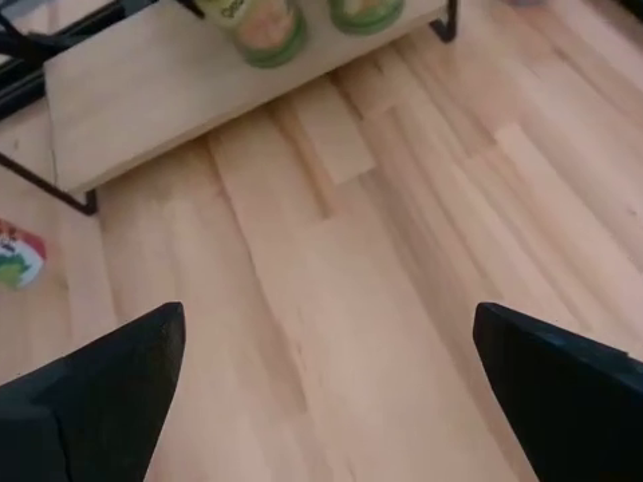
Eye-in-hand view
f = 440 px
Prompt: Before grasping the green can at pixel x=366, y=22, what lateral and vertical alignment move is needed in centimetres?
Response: Right by 5.0 centimeters, up by 10.4 centimeters.

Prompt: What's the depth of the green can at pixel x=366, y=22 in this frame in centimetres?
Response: 37.5 centimeters.

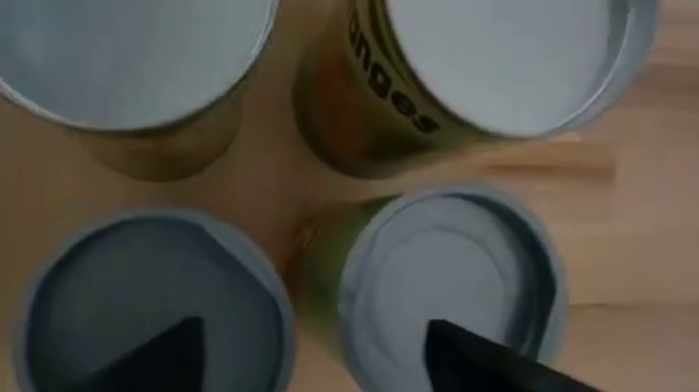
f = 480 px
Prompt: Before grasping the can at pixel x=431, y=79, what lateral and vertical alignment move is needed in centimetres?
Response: Right by 2.3 centimeters, up by 5.7 centimeters.

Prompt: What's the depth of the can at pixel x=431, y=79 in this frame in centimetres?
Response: 10.4 centimeters.

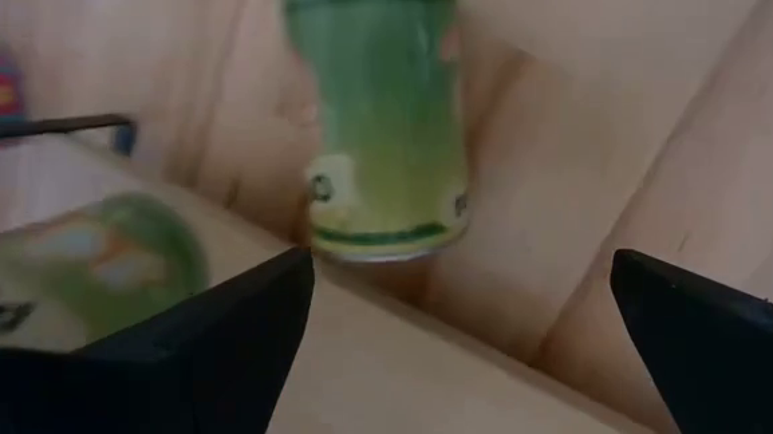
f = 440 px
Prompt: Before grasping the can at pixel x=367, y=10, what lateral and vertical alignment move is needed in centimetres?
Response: Left by 3.0 centimeters, up by 6.4 centimeters.

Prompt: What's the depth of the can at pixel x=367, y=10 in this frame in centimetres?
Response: 13.4 centimeters.

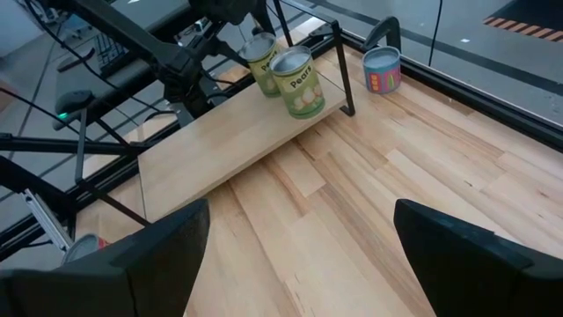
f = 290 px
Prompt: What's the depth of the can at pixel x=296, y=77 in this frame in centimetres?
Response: 43.2 centimeters.

